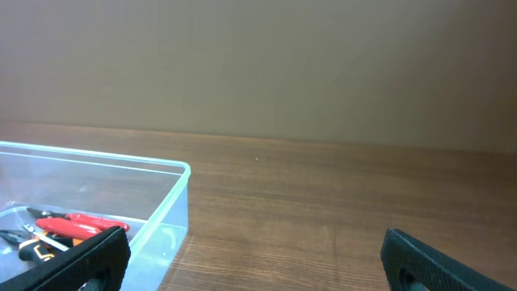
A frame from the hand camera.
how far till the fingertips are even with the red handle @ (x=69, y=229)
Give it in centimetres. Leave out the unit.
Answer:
17
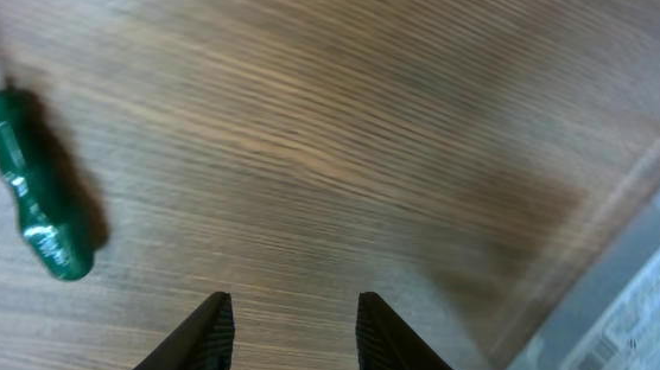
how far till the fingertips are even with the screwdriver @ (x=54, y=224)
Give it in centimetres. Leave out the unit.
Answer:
4
